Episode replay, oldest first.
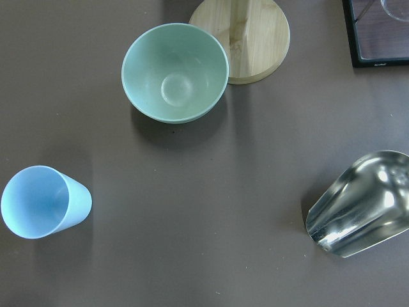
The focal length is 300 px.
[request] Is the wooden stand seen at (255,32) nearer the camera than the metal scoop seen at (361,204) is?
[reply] Nope
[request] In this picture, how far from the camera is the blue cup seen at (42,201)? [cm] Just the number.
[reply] 37.7
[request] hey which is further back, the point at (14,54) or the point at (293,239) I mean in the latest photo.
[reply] point at (14,54)
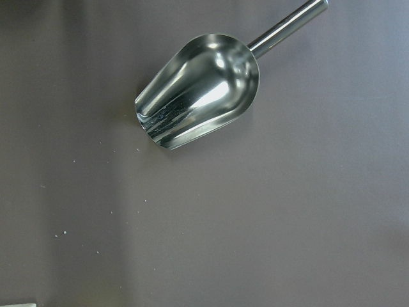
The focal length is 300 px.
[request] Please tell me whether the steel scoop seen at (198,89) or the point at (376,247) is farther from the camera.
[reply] point at (376,247)
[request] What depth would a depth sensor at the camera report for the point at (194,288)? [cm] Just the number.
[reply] 37.5
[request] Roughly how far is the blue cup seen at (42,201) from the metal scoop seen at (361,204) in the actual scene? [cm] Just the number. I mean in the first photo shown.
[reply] 40.0
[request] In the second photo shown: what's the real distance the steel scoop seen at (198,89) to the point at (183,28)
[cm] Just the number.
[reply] 8.1
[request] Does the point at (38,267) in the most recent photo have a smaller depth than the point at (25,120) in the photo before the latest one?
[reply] Yep
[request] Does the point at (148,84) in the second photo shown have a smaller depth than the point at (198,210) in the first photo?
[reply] Yep
